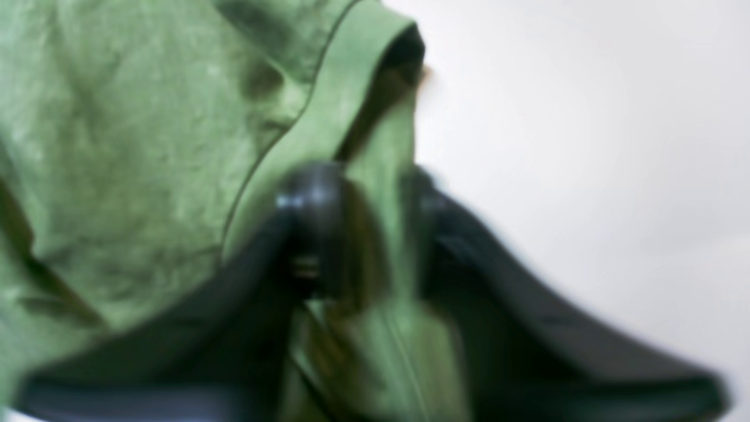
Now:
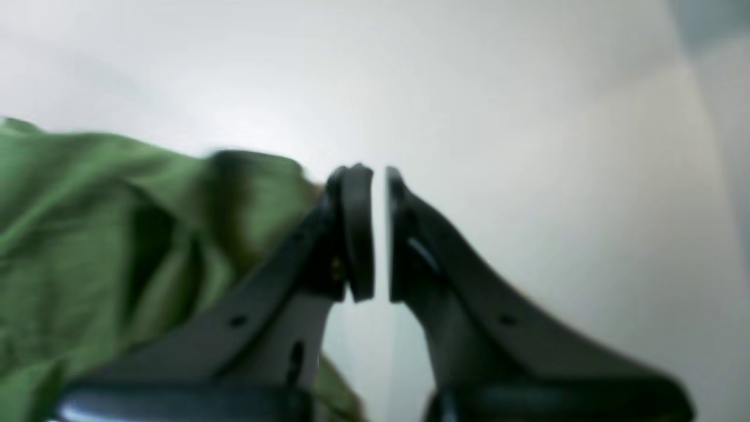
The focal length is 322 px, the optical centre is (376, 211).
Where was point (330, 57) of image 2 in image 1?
[609, 23]
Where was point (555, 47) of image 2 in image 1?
out of view
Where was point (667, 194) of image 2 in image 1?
out of view
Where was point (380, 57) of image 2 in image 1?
[693, 49]
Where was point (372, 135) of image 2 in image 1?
[651, 178]
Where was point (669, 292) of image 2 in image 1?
out of view
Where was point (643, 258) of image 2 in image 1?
out of view
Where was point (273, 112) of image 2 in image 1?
[494, 93]
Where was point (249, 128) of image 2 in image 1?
[447, 109]
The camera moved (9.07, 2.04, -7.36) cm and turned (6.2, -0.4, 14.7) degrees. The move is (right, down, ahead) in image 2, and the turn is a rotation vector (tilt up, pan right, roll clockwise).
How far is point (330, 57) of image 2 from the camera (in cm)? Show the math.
Match in image 1: (609, 23)
Lens distortion: small
Without the rotation = (609, 23) rotated by (-6.2, 0.4, -14.7) degrees = (550, 17)
Shift in x = 550 - 330 = 220 px
Pixels from centre = 550 - 376 = 174 px
Depth = (focal length * move right - pixels from centre * move ahead) / shift = (322 * 9.07 - 174 * (-7.36)) / 220 = (2920.54 - (-1280.64)) / 220 = 4201.18 / 220 = 19.1 cm
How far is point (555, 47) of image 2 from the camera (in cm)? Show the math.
Match in image 1: out of view, so can't triangulate
Depth ≈ 18.1 cm
